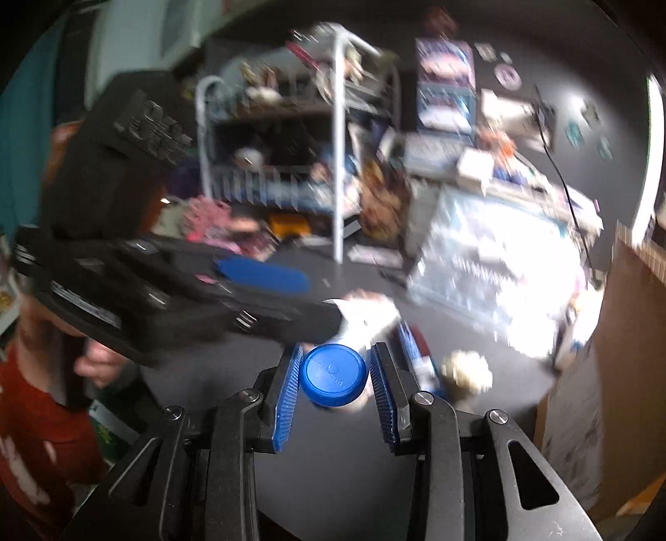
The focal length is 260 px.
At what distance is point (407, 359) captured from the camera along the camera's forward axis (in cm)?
22.9

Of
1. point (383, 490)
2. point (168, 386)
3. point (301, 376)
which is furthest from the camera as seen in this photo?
point (168, 386)

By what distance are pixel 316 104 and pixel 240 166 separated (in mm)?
193

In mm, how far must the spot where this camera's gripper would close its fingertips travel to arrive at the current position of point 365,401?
104

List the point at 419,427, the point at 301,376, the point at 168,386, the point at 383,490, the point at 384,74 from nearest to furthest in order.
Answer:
the point at 419,427 < the point at 301,376 < the point at 383,490 < the point at 168,386 < the point at 384,74

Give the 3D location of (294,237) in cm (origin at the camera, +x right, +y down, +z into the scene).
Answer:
(-7.1, -8.6, 46.7)

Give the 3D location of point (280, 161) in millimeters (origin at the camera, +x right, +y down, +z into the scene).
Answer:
(-87, -204, 389)

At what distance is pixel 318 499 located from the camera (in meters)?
0.13

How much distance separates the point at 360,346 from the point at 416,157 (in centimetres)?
30.8

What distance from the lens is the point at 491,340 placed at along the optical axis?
0.842 feet

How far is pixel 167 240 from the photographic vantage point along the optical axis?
0.420 ft

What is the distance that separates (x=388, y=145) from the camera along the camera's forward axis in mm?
389

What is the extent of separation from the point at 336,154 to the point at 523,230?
27.6 centimetres

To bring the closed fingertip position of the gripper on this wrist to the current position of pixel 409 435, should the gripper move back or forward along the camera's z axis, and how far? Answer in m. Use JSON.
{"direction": "back", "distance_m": 0.065}

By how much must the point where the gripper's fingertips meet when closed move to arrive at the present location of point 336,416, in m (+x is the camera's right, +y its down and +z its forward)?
(0.002, 0.074, 0.064)

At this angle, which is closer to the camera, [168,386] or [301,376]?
[301,376]

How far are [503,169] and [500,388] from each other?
0.992 ft

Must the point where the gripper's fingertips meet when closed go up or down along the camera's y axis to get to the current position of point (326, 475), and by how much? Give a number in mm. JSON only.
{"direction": "down", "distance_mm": 103}

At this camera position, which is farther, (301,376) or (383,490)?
(383,490)

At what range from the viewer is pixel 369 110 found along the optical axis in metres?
0.38

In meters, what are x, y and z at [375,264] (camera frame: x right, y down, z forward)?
(0.068, -0.031, 0.402)

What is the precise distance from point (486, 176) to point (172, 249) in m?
0.35

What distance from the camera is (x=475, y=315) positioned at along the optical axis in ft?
0.92

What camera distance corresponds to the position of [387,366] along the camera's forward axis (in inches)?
3.83

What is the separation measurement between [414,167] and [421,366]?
303 millimetres

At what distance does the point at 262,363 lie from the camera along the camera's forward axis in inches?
9.45

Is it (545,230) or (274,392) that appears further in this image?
(545,230)
